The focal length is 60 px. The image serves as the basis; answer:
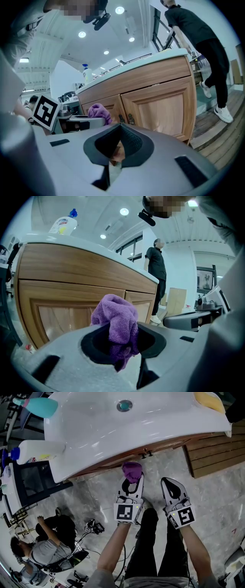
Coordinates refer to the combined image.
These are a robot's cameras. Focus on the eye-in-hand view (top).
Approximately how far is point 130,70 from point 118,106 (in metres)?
0.15

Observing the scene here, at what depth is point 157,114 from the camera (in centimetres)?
19.0

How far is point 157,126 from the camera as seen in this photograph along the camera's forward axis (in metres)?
0.20

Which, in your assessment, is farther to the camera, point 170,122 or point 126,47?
point 126,47

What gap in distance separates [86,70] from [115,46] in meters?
5.87

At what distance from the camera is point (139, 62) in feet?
0.58

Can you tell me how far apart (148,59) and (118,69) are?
0.11m

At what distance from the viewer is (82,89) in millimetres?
296

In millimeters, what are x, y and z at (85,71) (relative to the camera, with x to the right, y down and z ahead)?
(-257, -180, 361)

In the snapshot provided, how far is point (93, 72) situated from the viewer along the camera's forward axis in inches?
234.46

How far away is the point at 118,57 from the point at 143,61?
649.3 centimetres

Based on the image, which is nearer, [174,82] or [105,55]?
[174,82]

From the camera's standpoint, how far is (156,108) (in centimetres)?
18.8

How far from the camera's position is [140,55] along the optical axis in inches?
189.88

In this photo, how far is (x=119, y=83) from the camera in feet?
0.71

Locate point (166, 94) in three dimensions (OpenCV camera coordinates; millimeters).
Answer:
(152, -7, 164)

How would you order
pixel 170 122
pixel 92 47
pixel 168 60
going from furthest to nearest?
pixel 92 47
pixel 170 122
pixel 168 60
